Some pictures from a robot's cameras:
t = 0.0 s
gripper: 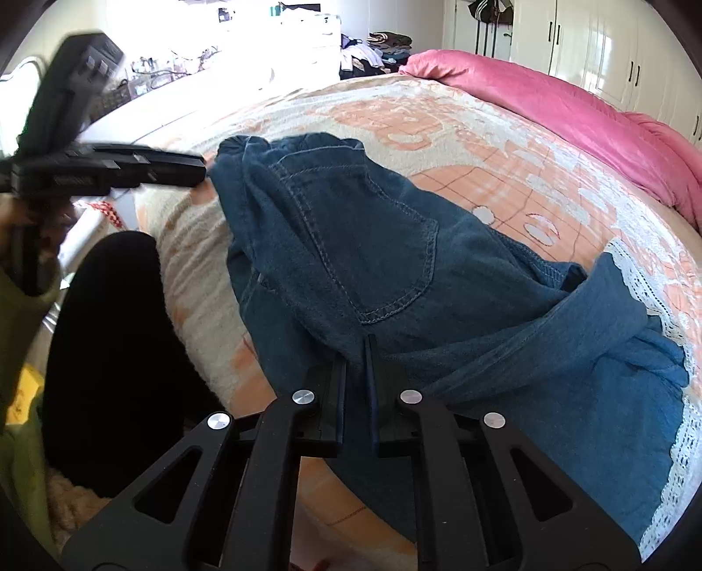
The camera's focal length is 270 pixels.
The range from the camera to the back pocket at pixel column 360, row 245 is 16 centimeters.
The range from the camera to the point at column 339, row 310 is 13 centimeters.
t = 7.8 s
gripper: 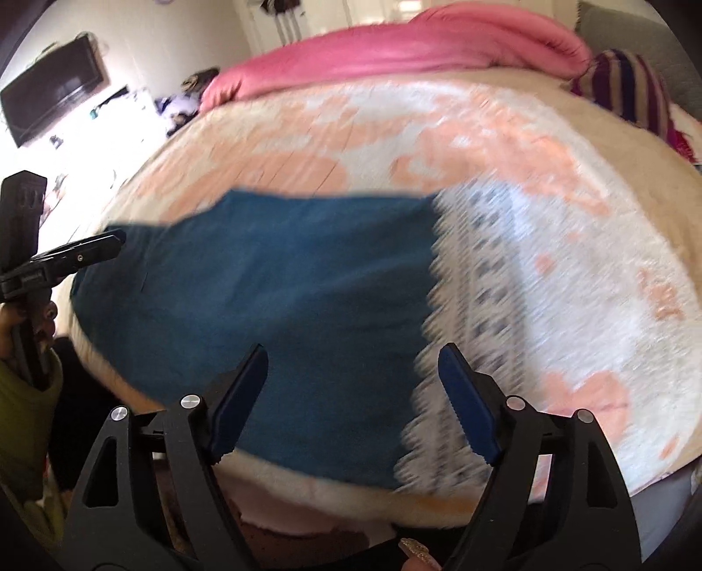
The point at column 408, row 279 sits 17 centimeters from the camera.
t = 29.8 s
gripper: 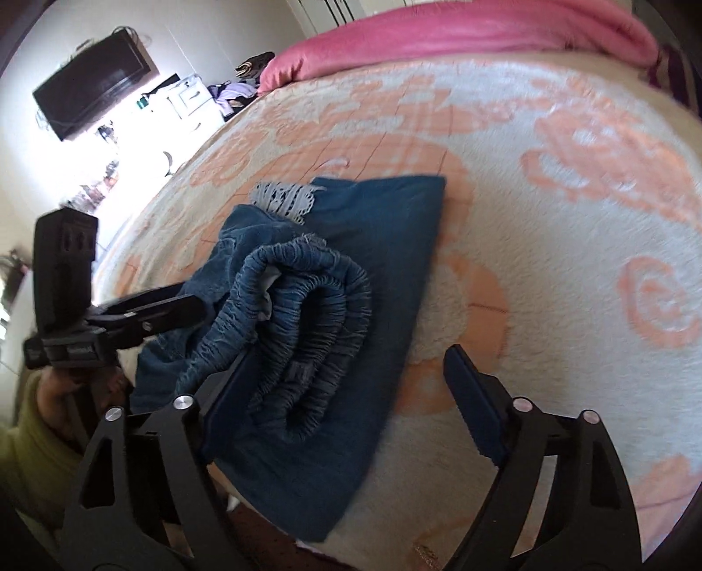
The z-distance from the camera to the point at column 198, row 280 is 17 centimeters.
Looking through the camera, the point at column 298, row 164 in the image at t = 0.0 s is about 17 centimeters away.
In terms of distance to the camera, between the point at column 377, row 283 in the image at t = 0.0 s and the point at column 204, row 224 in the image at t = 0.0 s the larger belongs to the point at column 204, row 224 in the image at t = 0.0 s.
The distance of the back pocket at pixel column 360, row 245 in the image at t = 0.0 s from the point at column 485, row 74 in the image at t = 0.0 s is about 86 centimeters.
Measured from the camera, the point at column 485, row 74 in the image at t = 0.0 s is 58 centimeters away.
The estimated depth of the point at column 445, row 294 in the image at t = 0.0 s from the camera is 14 centimeters.
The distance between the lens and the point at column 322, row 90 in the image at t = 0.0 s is 56 centimeters.
